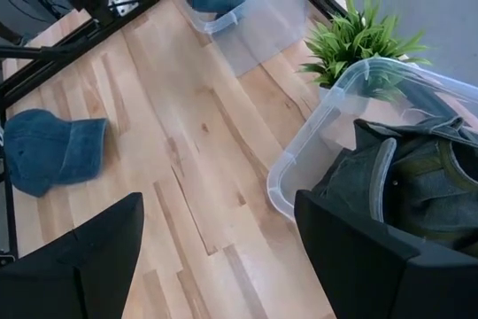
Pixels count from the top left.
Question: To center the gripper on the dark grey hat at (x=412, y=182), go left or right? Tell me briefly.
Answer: Right, I think.

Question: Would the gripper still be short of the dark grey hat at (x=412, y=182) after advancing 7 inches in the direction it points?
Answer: No

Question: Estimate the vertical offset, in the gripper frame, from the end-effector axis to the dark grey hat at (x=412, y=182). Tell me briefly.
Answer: The gripper should go 2.2 inches down.

